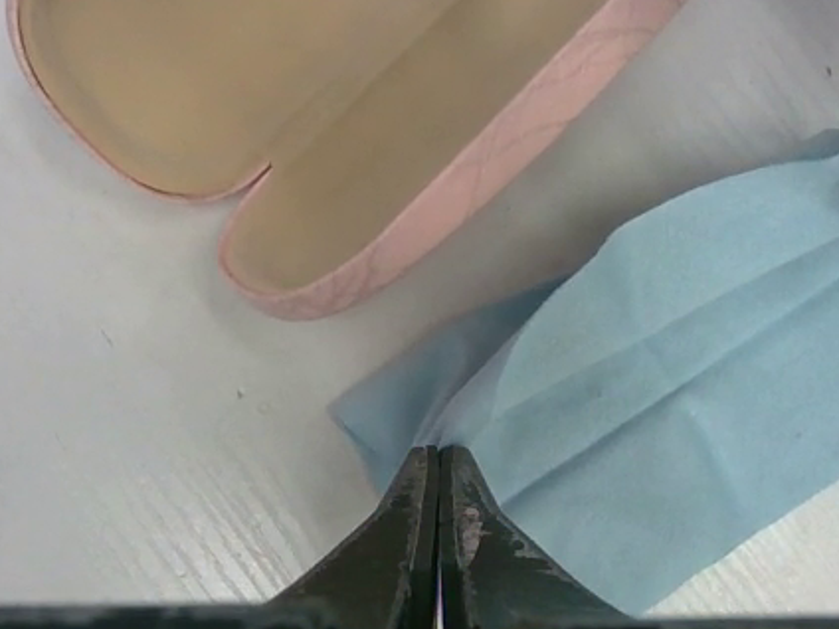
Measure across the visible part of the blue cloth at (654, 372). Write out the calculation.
True size ≈ 7.4 cm
Edges: (591, 262), (747, 535)
Apparent size = √((747 - 591)² + (535 - 262)²) = 314 px
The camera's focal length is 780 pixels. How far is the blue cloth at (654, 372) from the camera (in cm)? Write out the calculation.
Distance from the camera = focal length · true size / apparent size = 780 · 7.4 / 314 = 18.4 cm
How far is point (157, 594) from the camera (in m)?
0.167
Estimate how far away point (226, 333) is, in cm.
17.4
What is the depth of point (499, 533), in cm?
9.9
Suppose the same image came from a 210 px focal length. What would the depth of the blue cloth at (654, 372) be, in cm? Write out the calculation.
Distance from the camera = focal length · true size / apparent size = 210 · 7.4 / 314 = 4.9 cm
